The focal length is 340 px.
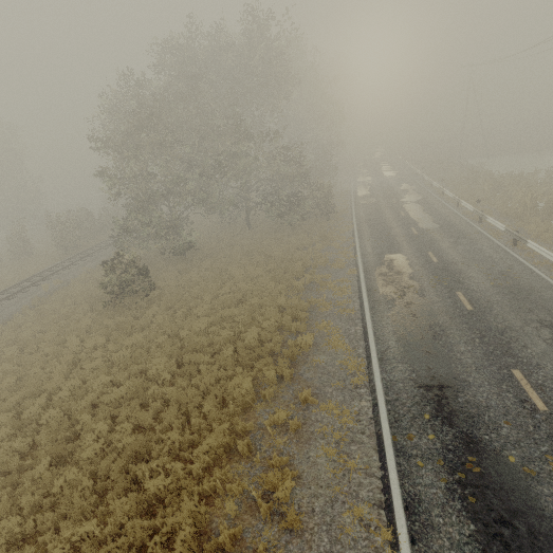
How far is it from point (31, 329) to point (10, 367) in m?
3.40

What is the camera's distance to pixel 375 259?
757 inches

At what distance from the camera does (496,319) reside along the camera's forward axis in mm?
12116

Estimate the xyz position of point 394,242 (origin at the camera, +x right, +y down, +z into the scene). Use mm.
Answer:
(7164, -2011, 21279)

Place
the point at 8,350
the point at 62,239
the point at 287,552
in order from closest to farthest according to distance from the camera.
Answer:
the point at 287,552
the point at 8,350
the point at 62,239

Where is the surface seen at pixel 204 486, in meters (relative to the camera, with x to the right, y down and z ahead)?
(-1.66, 4.82, 7.44)

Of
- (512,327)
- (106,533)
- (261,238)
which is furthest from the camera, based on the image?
(261,238)

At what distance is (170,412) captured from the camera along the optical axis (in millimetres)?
9737

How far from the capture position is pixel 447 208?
27.2 meters

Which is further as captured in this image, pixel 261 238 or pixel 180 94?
pixel 261 238

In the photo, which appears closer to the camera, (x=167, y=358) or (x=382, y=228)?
(x=167, y=358)

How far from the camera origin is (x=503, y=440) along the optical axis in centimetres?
769

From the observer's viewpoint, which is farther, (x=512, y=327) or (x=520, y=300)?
(x=520, y=300)

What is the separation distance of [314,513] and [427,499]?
2264mm

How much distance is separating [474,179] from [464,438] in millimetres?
32971

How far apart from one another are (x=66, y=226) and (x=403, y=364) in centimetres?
3129

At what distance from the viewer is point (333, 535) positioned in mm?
6421

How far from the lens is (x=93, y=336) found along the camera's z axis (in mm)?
15565

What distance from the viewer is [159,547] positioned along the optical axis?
6529 millimetres

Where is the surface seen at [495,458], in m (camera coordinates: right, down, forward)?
(4.63, 3.88, 7.31)

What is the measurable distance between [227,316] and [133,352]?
429 centimetres

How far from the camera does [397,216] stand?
2696 centimetres
